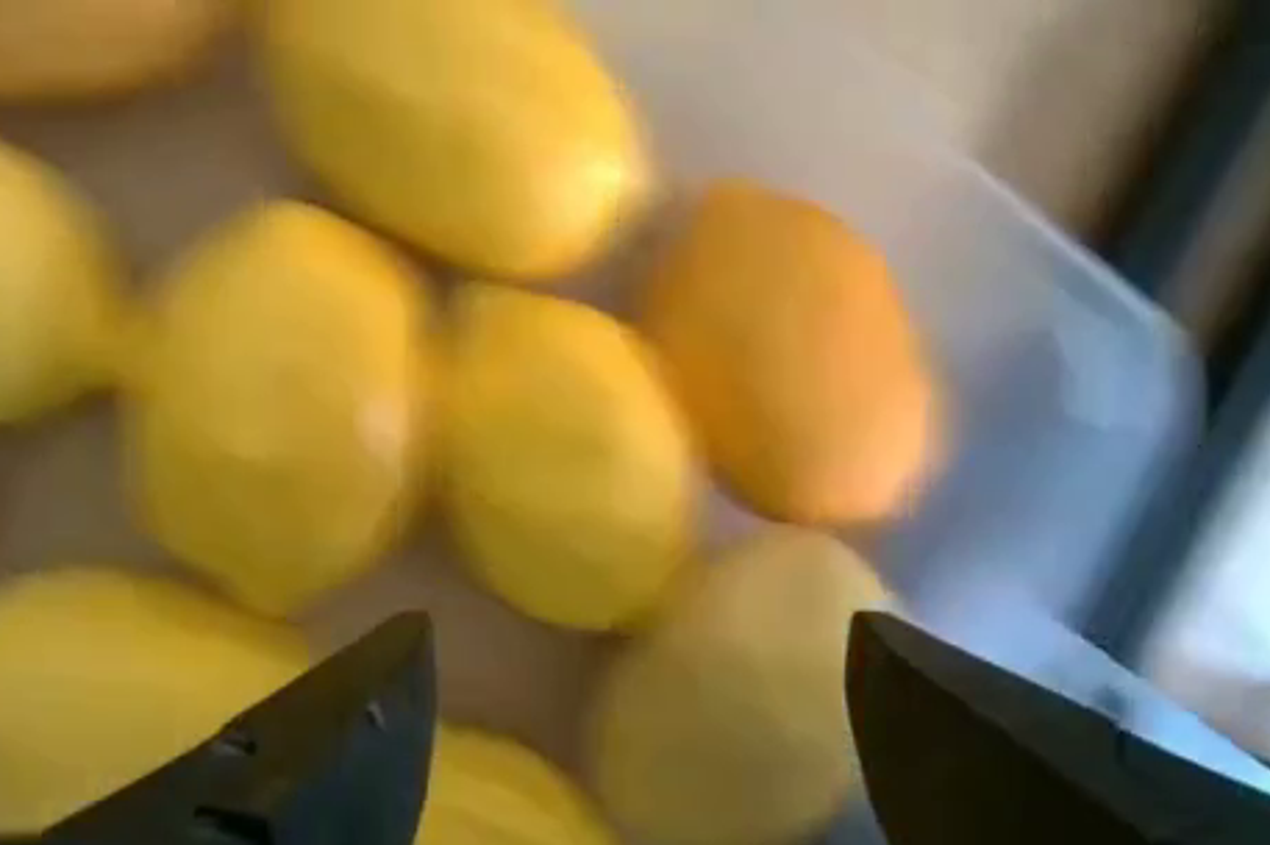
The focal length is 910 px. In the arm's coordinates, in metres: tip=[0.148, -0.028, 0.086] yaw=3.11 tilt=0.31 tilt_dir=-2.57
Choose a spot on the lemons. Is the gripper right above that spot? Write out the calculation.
Lemons: at (551, 457)
Spot straight below the gripper: (547, 546)
Error right in the picture: about 0.001 m
Error up in the picture: about 0.016 m
Picture right, in the arm's axes = (cos(yaw), sin(yaw)) = (cos(3.11), sin(3.11)) = (-1.000, 0.032)
Picture up, in the arm's axes = (-sin(yaw), cos(yaw)) = (-0.032, -1.000)
Move = error right * picture right + error up * picture up = 0.001 * (-1.000, 0.032) + 0.016 * (-0.032, -1.000) = (-0.002, -0.016) m
Goal = tip + move = (0.148, -0.028) + (-0.002, -0.016) = (0.146, -0.044) m
Distance to move = sqrt((-0.002)^2 + (-0.016)^2) = 0.016 m
Lined up (within 0.02 m)? 0.016 < 0.02, so yes
